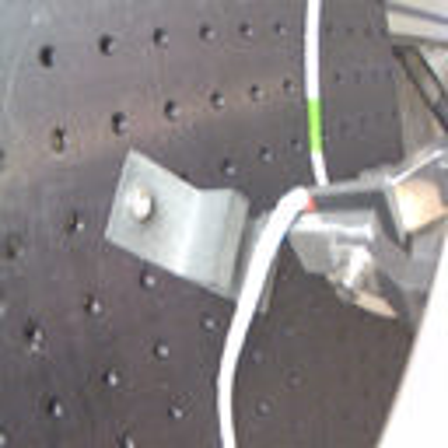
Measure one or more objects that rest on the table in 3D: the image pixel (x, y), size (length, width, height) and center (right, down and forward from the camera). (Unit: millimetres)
gray metal bracket: [208, 239], [62, 30, 28], [-11, 2, 145] mm

